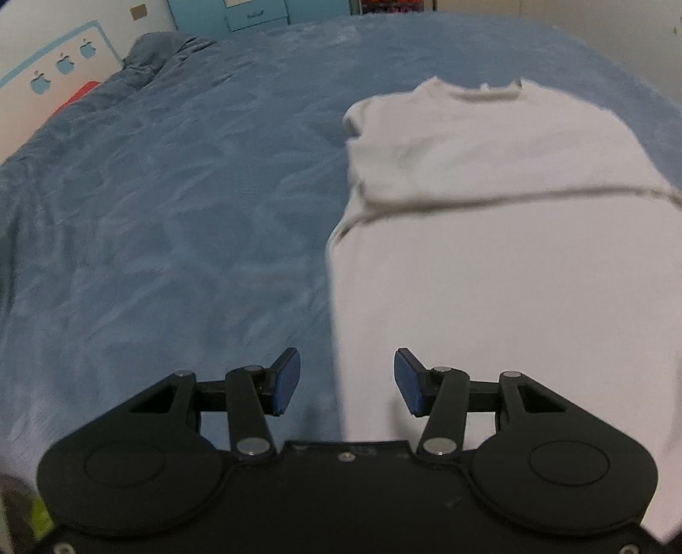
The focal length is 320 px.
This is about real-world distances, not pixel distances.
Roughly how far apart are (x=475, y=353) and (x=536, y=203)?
18.9 centimetres

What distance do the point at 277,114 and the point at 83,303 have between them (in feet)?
1.384

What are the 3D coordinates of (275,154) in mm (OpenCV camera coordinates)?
(-98, -174, 406)

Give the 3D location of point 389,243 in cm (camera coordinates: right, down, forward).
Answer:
(3.9, -3.3, 28.5)

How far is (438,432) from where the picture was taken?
66mm

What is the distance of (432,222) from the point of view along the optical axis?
0.958 feet

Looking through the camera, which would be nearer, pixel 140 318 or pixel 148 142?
pixel 140 318

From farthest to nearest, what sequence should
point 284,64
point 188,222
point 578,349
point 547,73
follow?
point 284,64 → point 547,73 → point 188,222 → point 578,349

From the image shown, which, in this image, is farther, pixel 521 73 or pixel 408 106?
pixel 521 73

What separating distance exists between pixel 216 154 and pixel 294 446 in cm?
47.6

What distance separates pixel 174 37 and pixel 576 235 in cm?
134.9

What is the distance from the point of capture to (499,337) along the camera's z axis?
21.7 cm

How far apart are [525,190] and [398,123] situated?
0.180m

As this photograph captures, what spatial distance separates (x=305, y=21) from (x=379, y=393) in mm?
2282

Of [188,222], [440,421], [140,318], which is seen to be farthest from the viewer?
[188,222]

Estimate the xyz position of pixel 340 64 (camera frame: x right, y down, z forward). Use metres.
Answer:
(-0.014, -0.492, 0.600)

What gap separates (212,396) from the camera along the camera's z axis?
0.092 meters

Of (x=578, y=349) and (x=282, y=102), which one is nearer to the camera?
(x=578, y=349)

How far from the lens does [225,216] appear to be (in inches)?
13.36

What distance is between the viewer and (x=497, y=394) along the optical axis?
9.0 cm

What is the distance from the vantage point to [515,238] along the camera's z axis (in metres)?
0.267

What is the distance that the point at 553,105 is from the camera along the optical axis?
1.271ft

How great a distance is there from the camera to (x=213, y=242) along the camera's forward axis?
1.040 ft
